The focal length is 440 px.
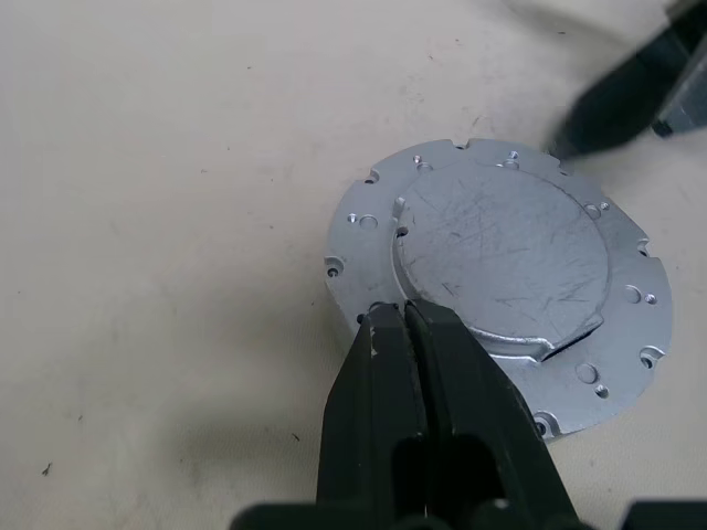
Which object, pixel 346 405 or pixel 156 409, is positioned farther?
pixel 156 409

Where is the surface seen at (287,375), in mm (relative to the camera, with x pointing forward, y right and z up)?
(125, -19, -31)

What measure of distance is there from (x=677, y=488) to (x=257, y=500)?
4.49 inches

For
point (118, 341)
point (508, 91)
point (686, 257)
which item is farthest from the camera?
point (508, 91)

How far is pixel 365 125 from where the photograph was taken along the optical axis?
0.598ft

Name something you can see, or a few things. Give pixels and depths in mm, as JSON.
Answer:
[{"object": "lid", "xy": [503, 265], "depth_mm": 109}]

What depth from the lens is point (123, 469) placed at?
11.1 cm

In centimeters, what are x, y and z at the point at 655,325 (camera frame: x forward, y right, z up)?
(10.6, 7.5, -1.4)

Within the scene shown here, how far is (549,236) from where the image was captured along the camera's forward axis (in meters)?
0.12

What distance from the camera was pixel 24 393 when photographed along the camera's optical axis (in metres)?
0.12

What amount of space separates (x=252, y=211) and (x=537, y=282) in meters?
0.10

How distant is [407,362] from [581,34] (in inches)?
9.88

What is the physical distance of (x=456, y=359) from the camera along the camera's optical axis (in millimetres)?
72

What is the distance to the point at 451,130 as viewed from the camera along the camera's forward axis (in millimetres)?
187

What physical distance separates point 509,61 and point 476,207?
14.0 cm

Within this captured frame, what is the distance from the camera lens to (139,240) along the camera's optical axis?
143mm

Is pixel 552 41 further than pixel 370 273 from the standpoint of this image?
Yes

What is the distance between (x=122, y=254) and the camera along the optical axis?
13.9cm
